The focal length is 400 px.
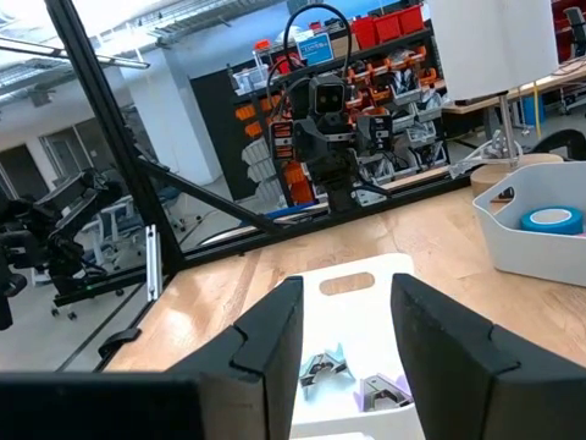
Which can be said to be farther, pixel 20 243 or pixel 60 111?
pixel 60 111

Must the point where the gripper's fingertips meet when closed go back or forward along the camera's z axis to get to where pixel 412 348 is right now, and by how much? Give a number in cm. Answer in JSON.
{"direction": "back", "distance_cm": 2.0}

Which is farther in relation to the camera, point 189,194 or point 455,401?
point 189,194

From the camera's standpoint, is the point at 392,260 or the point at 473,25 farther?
the point at 473,25

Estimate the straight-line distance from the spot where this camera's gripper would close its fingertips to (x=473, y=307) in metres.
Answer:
0.34

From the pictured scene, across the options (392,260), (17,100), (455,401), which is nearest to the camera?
(455,401)

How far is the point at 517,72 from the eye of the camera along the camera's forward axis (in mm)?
529

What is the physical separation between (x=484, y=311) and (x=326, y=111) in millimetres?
352

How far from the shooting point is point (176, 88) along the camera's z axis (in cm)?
514.1

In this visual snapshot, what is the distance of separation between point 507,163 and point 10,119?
5.55 metres

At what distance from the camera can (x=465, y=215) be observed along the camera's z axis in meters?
0.62

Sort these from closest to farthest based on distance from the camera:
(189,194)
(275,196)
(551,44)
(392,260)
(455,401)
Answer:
(455,401) < (392,260) < (551,44) < (189,194) < (275,196)

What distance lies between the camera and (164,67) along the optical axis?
16.692 feet

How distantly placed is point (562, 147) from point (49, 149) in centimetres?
538.9

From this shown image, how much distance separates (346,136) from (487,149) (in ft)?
1.00

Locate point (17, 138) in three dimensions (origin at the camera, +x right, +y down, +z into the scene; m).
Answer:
(-3.216, -0.949, 4.743)

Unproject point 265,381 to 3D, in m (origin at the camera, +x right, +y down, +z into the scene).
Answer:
(-0.004, 0.024, 0.058)

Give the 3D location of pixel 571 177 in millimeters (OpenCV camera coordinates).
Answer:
(333, -50, 459)

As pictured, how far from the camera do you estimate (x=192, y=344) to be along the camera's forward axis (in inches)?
20.59

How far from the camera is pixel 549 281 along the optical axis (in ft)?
1.29

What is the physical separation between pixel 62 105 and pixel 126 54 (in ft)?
3.26

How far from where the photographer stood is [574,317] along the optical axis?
33.4 cm

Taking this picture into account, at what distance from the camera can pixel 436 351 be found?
0.07 metres

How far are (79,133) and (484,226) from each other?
17.526ft

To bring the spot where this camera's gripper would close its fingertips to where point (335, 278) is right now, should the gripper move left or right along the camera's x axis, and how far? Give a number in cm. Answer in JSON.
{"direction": "right", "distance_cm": 2.7}

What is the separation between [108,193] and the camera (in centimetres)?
88.8

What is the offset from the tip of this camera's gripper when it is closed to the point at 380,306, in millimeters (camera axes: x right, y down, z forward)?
(72, 65, 280)
